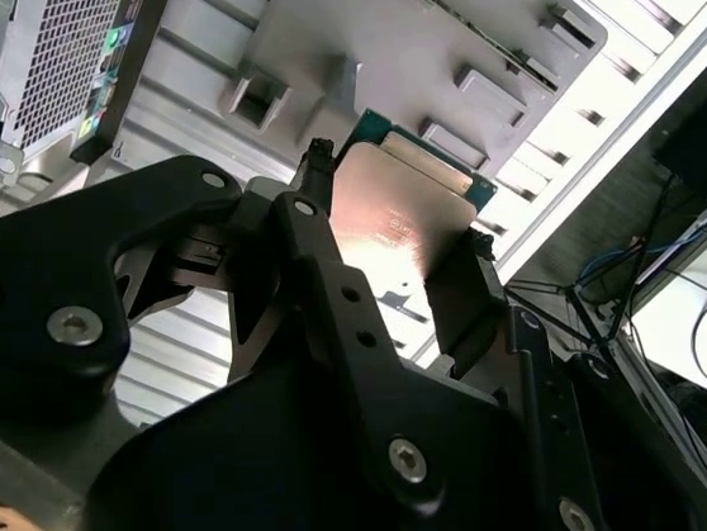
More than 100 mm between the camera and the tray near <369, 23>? yes
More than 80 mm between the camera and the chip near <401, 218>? yes
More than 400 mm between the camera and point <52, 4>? no
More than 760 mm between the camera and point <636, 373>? yes
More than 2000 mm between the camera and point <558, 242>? no
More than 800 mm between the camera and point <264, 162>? no
